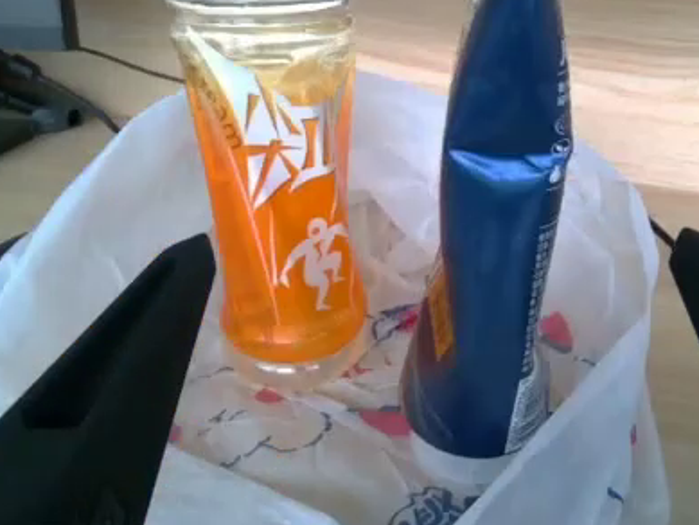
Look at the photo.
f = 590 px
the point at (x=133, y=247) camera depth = 29 cm.
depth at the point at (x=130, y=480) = 9 cm.
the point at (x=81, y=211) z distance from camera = 25 cm.
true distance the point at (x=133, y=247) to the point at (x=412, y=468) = 16 cm.
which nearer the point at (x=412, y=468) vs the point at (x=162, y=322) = The point at (x=162, y=322).
